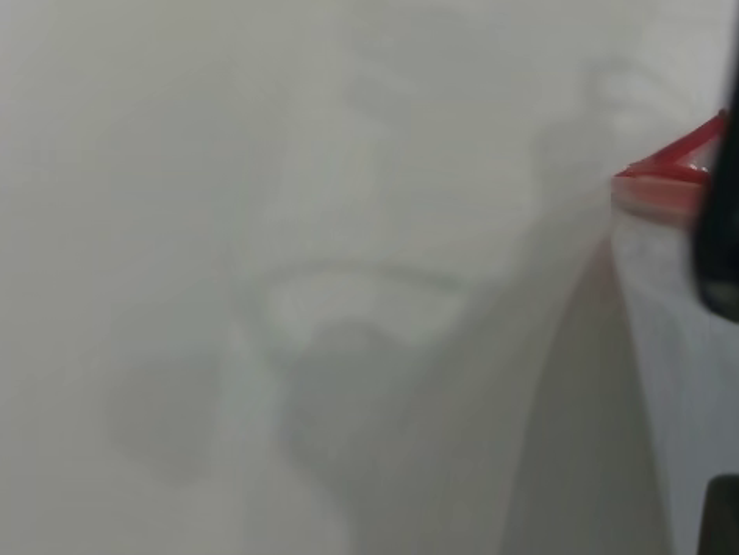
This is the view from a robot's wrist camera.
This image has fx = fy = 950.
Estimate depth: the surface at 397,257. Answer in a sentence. In camera coordinates, the surface at 397,257 has a depth of 0.294 meters.
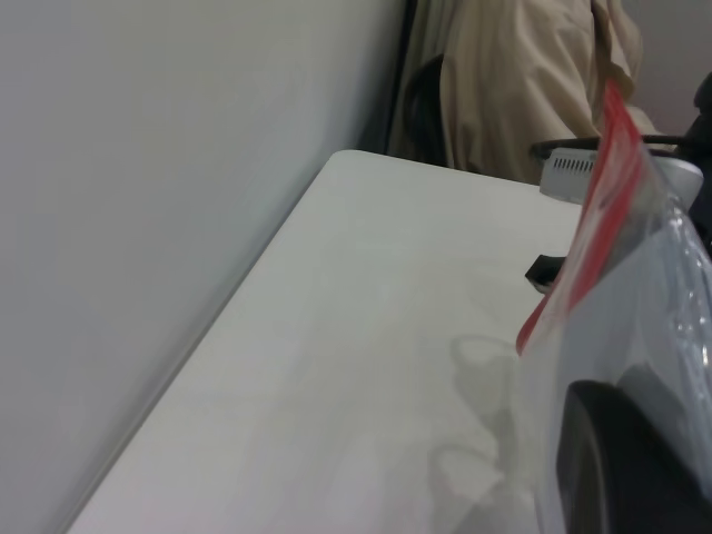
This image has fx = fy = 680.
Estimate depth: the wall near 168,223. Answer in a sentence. In camera coordinates, the wall near 168,223 has a depth of 0.420 meters.
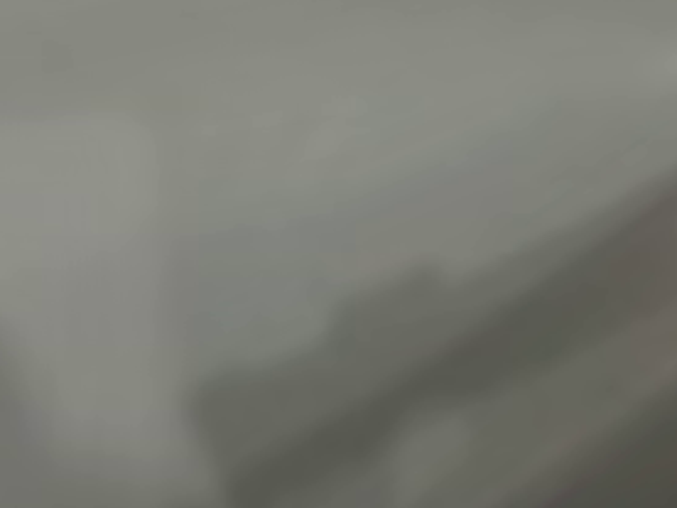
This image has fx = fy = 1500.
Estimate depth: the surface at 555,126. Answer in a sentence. In camera coordinates, the surface at 555,126 has a depth of 0.154 meters.
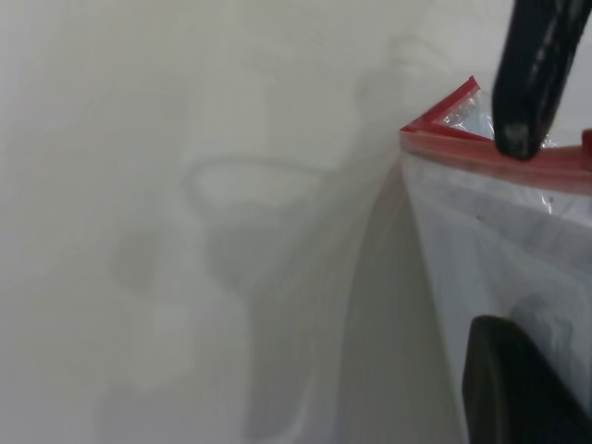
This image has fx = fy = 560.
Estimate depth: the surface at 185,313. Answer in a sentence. In camera coordinates, the surface at 185,313 has a depth of 0.233 meters.
